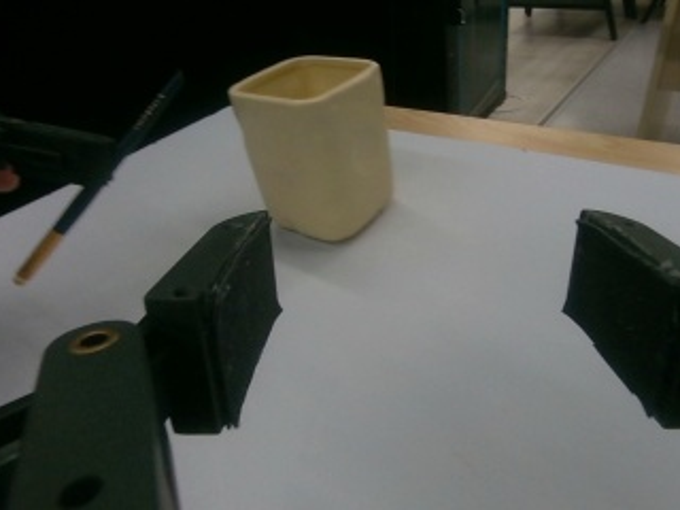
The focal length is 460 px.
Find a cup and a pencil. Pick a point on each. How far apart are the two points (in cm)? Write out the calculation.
Cup: at (307, 105), depth ~ 27.4 cm
Pencil: at (130, 143), depth ~ 25.0 cm
Difference in the image plane ~ 9.6 cm
Depth difference = 27.4 - 25.0 = 2.4 cm
Straight-line distance = sqrt(difference in the image plane**2 + depth difference**2) = sqrt(9.6**2 + 2.4**2) = 9.9 cm
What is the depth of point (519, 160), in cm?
41.7
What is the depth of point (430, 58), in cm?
148.9
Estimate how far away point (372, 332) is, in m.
0.274
